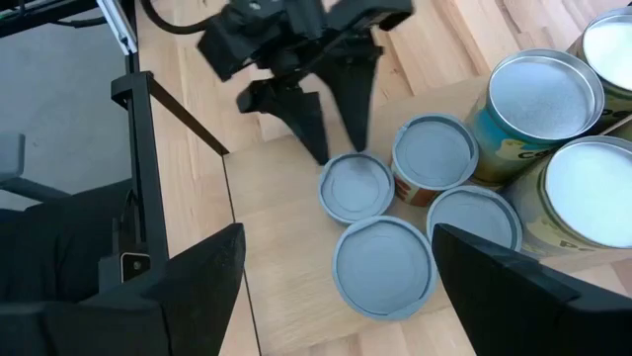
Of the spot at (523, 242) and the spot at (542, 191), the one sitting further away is the spot at (523, 242).
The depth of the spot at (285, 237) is 299 millimetres.
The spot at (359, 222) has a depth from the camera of 214 millimetres.
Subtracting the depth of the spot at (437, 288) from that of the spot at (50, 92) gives 1082 millimetres.
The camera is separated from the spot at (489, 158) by 246 millimetres.
